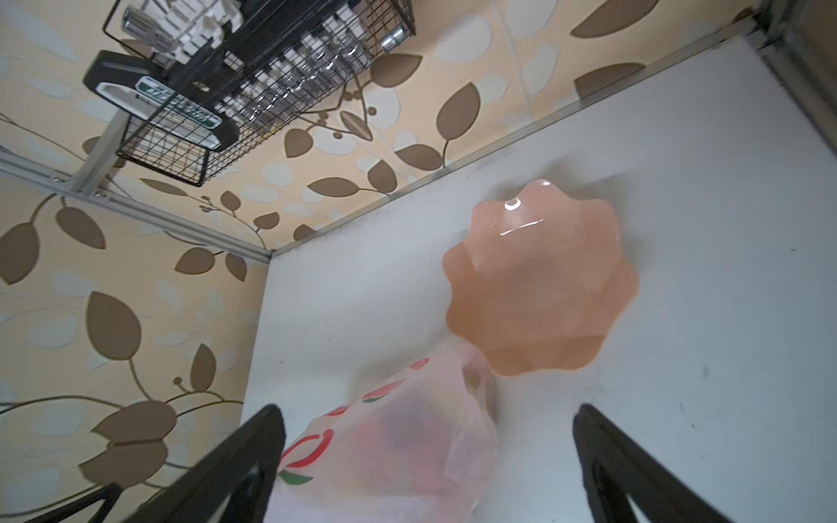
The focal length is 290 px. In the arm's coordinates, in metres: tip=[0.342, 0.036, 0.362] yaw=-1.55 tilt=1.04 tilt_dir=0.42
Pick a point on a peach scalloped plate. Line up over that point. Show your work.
Peach scalloped plate: at (539, 276)
Where the gripper would land: (584, 410)
Gap right in the picture ≈ -0.022 m
Gap up in the picture ≈ 0.166 m
Picture right, in the arm's axes = (cos(yaw), sin(yaw)) = (cos(-1.55), sin(-1.55)) = (0.021, -1.000)
Picture up, in the arm's axes = (-sin(yaw), cos(yaw)) = (1.000, 0.021)
Move = gap right × picture right + gap up × picture up = -0.022 × (0.021, -1.000) + 0.166 × (1.000, 0.021) = (0.166, 0.025) m
New position = tip + move = (0.342, 0.036) + (0.166, 0.025) = (0.508, 0.061) m
Length of the move = √(0.166² + 0.025²) = 0.168 m
Lined up before moving (within 0.02 m)? 0.168 ≥ 0.02, so no
